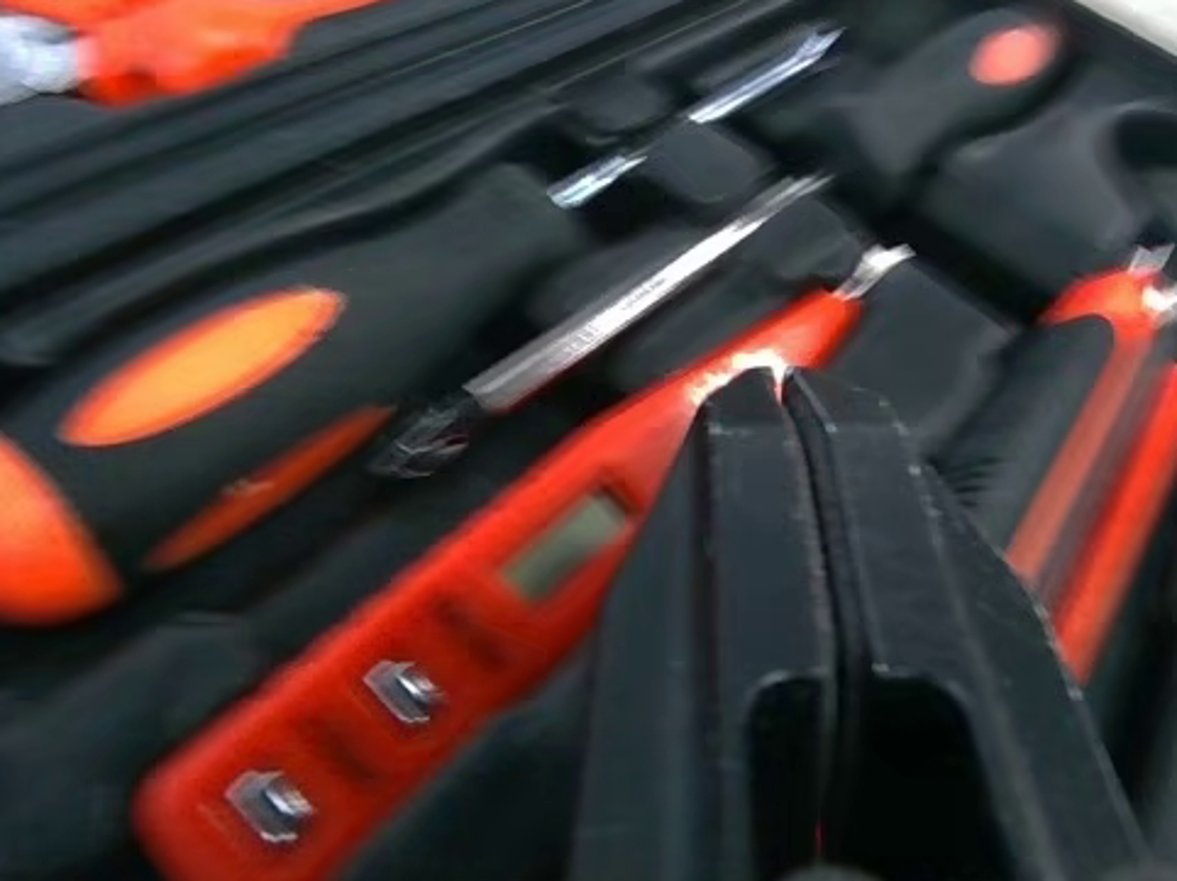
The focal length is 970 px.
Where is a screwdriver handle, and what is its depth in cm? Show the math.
Location: (191, 428)
Endpoints: (196, 304), (301, 488)
Apparent size = sqrt((301 - 196)^2 + (488 - 304)^2) = 212 px
Actual size ≈ 2.5 cm
Depth = focal length * actual size / apparent size = 970 * 2.5 / 212 = 11.4 cm
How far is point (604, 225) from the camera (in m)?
0.150
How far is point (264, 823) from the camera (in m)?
0.084
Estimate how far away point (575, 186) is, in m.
0.152
